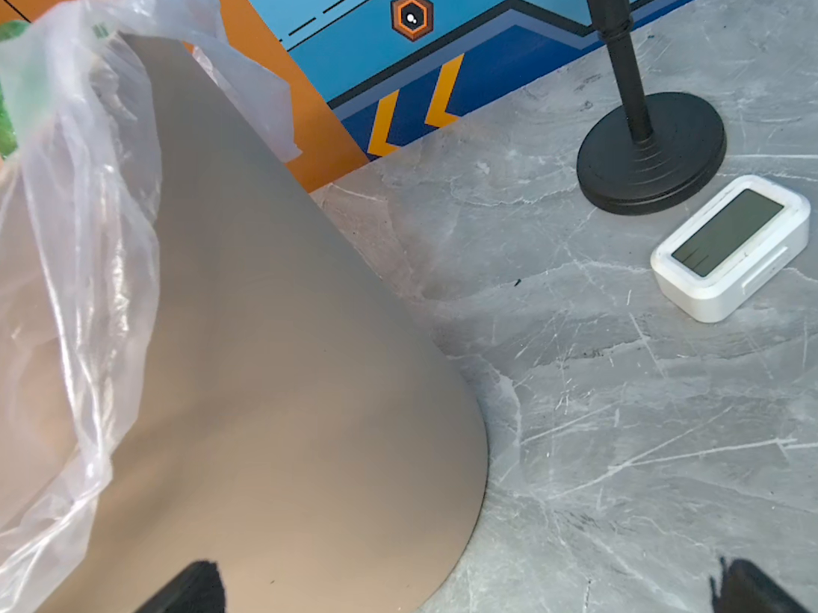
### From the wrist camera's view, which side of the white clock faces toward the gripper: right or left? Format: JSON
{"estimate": "left"}

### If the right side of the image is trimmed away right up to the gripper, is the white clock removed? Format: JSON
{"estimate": "yes"}

